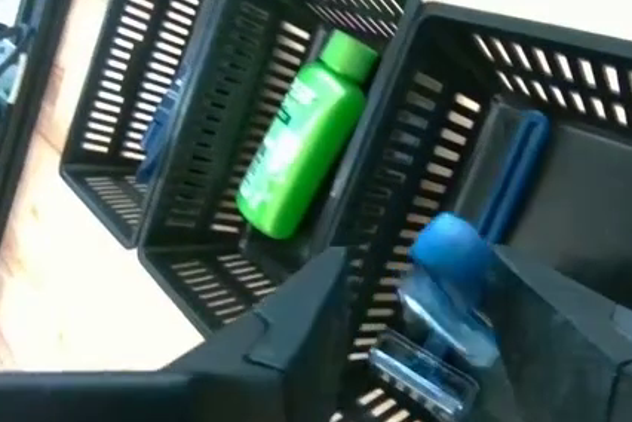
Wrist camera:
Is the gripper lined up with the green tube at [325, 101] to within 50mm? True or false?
true

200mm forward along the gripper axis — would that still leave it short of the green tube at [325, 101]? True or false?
false

